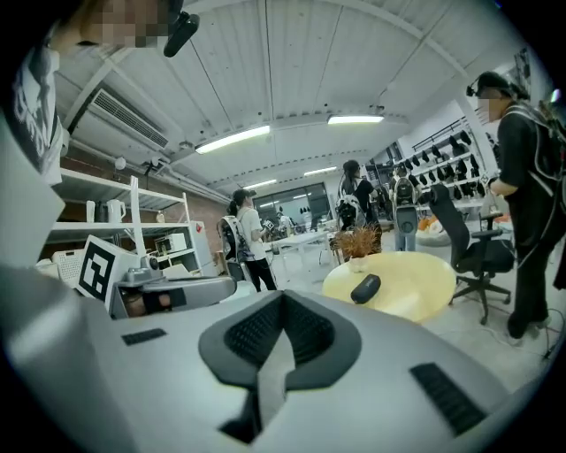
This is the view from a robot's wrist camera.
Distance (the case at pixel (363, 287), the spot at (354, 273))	0.24 m
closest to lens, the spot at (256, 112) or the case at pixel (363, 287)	The case at pixel (363, 287)
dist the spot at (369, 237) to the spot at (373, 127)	3.77 m
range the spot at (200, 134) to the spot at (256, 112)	1.04 m
